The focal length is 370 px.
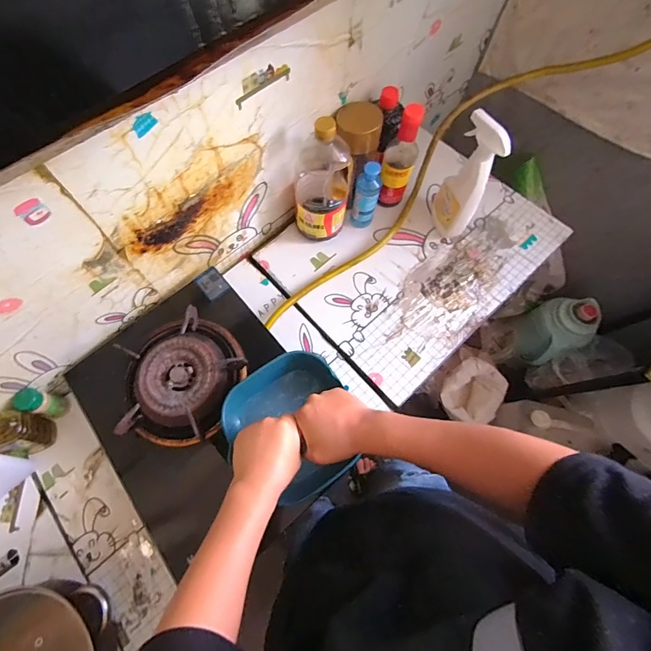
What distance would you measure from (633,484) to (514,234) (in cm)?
64.9

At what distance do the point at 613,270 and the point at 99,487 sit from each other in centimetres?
131.5

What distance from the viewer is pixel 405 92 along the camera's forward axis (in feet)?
2.632

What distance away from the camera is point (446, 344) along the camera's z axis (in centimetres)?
76.6

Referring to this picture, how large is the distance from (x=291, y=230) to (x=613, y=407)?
98.6 cm

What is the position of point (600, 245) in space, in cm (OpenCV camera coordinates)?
(71.7, -22.5, 106.4)

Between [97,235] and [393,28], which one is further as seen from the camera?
[393,28]

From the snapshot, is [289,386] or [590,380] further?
[590,380]

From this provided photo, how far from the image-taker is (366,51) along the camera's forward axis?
0.605m

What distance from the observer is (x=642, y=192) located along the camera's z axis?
91.6cm

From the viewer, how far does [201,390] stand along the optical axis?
0.598 m

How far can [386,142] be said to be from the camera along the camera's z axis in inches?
29.19

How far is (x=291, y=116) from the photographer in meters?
0.592

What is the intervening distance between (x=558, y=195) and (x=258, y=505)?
109.4 cm

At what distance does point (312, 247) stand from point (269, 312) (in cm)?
18.1

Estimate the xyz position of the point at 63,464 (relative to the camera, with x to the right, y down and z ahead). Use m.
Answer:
(-0.485, 0.250, 0.659)

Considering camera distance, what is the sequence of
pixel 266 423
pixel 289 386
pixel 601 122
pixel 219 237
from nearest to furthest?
pixel 266 423
pixel 289 386
pixel 219 237
pixel 601 122

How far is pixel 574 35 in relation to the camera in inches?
30.38

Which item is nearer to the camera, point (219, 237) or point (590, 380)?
point (219, 237)

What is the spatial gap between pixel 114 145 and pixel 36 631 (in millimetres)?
769

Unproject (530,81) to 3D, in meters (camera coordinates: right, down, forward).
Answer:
(0.481, -0.587, 0.893)

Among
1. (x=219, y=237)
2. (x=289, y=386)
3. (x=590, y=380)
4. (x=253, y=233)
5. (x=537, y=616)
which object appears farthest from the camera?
(x=590, y=380)

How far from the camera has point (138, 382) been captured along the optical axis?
0.596 meters
